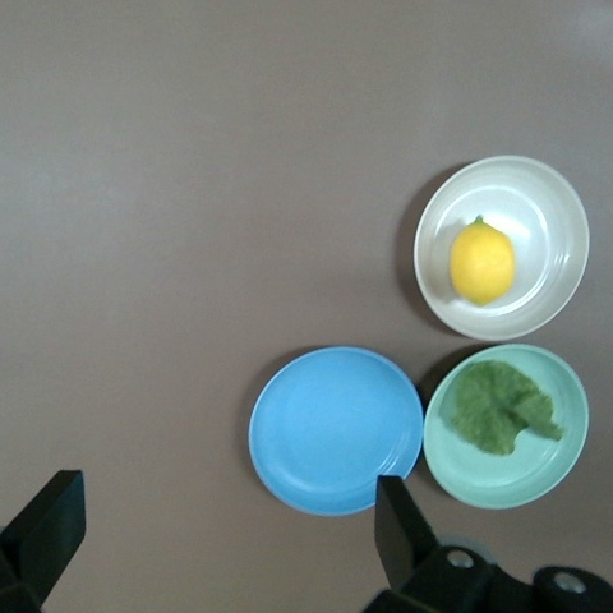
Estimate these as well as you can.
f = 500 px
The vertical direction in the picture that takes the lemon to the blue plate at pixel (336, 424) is down.
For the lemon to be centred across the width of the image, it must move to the left.
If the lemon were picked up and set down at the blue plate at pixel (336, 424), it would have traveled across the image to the left.
